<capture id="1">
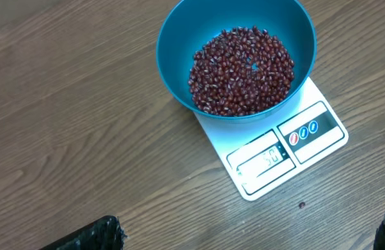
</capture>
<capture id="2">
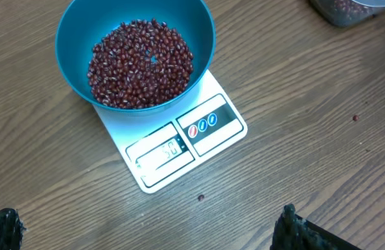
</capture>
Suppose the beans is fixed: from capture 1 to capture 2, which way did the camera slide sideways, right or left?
right
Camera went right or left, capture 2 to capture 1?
left
